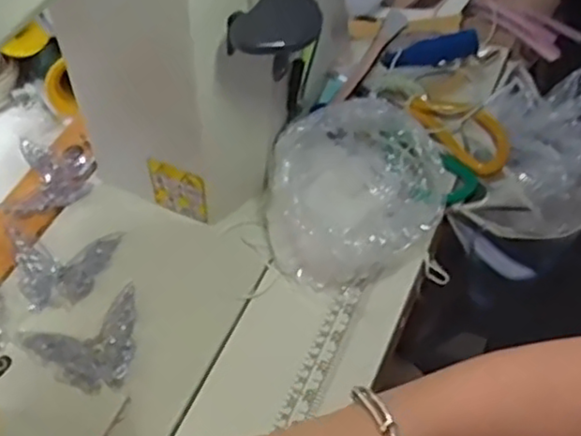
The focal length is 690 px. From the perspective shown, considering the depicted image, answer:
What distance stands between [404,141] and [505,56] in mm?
216

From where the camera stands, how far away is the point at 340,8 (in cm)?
66.5

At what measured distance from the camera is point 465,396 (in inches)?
13.04

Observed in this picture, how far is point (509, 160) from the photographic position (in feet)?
2.008

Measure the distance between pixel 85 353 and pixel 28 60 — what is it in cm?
34.1

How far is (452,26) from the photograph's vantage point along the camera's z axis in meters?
0.713

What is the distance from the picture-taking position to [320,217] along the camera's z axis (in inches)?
20.90

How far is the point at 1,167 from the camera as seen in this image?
0.623 m

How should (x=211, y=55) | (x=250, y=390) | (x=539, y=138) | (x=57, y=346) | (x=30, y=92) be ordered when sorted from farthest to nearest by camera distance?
(x=30, y=92) > (x=539, y=138) > (x=250, y=390) > (x=57, y=346) > (x=211, y=55)

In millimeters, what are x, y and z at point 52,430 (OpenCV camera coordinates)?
(-161, 143, 456)

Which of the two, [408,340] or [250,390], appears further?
[408,340]

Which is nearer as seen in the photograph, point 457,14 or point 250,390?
point 250,390

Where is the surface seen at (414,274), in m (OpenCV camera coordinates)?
(0.097, 0.044, 0.533)

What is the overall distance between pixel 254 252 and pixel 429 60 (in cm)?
27.2

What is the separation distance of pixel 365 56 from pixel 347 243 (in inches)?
9.98

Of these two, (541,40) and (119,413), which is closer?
(119,413)

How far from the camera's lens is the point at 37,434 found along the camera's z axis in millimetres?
454

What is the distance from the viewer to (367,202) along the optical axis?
0.552 meters

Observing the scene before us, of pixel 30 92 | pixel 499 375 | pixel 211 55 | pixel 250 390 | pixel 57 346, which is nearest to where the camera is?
pixel 499 375

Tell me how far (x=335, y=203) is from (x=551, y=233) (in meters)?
0.203

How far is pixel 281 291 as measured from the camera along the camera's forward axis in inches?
21.03

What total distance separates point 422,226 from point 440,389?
201 mm

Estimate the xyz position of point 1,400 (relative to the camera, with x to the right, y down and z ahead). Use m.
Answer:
(-0.199, 0.126, 0.467)
